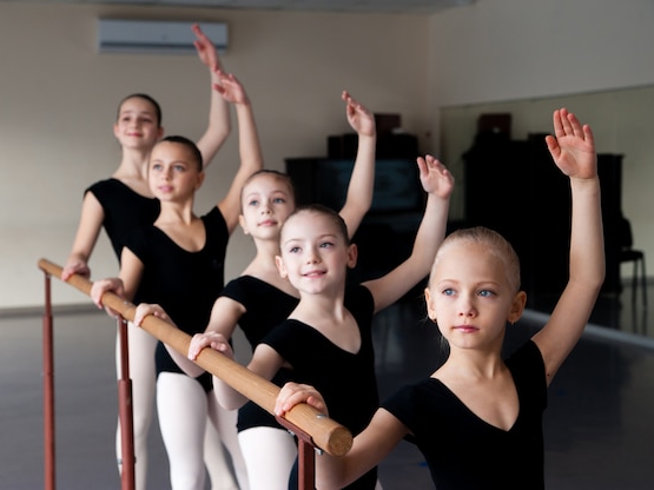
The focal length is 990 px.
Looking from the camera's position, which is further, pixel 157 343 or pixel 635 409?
pixel 635 409

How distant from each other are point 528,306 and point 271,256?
6.63m

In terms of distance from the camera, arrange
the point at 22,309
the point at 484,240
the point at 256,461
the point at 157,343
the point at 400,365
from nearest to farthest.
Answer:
the point at 484,240 → the point at 256,461 → the point at 157,343 → the point at 400,365 → the point at 22,309

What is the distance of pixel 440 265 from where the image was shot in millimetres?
1732

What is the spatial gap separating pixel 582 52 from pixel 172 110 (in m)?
3.86

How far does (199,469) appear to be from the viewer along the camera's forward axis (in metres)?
2.88

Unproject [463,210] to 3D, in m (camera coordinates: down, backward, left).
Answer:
(-0.34, -9.77, -1.34)

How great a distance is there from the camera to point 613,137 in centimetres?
767

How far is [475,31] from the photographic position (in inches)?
375

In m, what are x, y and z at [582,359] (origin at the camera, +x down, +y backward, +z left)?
(0.78, -6.74, -1.73)

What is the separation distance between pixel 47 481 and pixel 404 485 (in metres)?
1.47

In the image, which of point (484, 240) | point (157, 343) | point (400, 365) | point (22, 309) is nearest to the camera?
point (484, 240)

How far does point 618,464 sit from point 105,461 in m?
2.28

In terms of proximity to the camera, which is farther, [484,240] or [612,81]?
[612,81]

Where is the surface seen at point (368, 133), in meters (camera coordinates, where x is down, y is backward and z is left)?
(-0.32, -2.87, -0.12)

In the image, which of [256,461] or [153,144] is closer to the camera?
[256,461]

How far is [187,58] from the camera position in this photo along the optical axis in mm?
9527

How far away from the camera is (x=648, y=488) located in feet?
13.3

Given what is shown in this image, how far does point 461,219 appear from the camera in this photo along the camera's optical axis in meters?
9.75

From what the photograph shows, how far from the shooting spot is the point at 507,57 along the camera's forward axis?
8.99m

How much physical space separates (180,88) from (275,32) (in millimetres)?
1108

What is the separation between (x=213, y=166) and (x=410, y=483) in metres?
5.98

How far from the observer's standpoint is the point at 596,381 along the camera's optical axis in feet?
19.8
